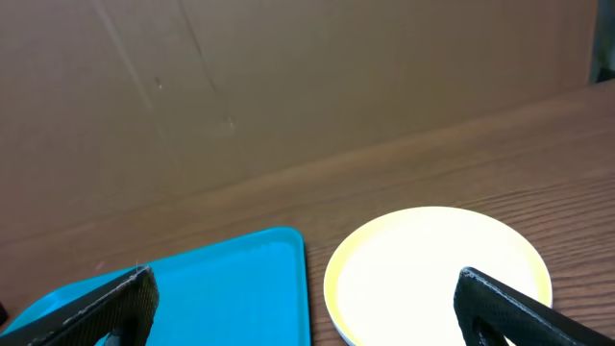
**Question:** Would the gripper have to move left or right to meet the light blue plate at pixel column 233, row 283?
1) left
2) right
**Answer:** 1)

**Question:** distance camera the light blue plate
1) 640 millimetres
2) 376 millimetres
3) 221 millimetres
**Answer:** 2)

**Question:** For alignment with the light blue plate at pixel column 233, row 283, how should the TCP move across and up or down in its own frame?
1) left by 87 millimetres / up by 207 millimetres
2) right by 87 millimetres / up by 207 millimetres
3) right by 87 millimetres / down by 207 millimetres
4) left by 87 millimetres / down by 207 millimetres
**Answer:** 4)

